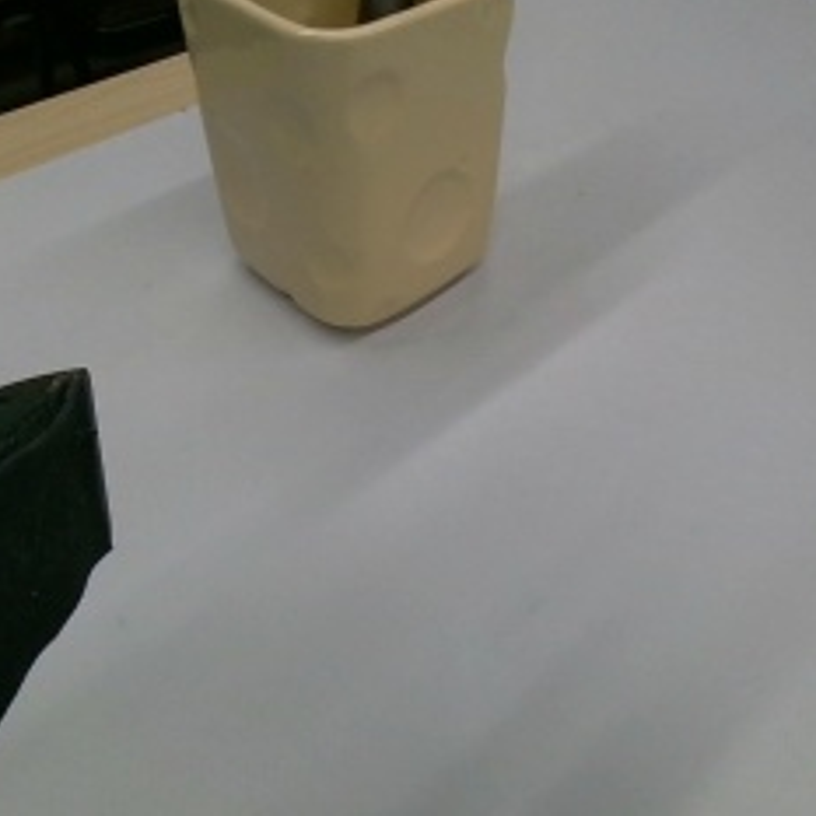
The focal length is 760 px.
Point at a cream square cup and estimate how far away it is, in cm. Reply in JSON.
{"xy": [355, 106], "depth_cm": 20.5}
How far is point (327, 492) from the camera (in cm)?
23.0
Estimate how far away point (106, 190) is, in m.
0.333
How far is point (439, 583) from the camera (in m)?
0.210
